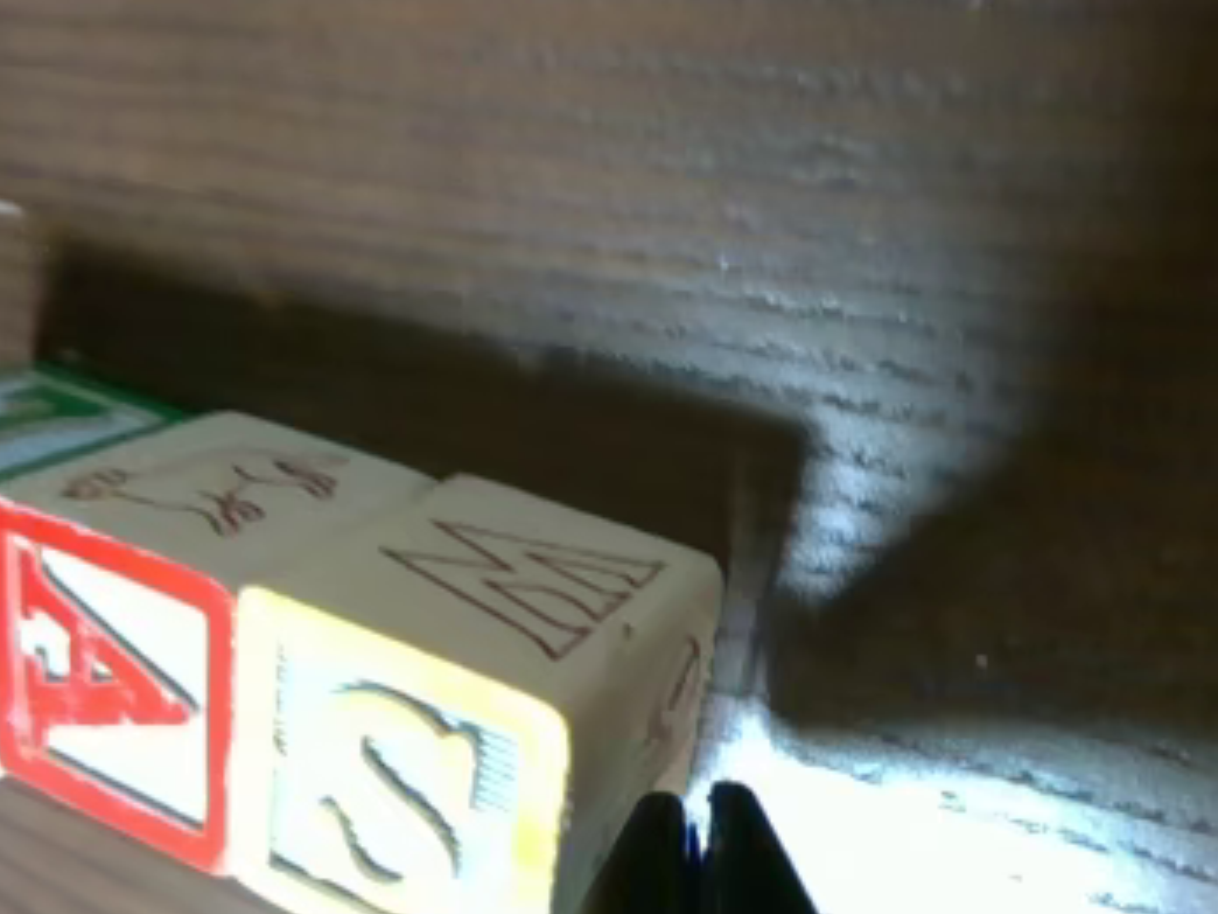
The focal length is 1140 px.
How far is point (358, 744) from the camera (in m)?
0.087
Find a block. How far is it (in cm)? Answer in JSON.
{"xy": [470, 667], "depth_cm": 8.3}
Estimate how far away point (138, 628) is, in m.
0.094
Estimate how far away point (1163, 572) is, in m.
0.090
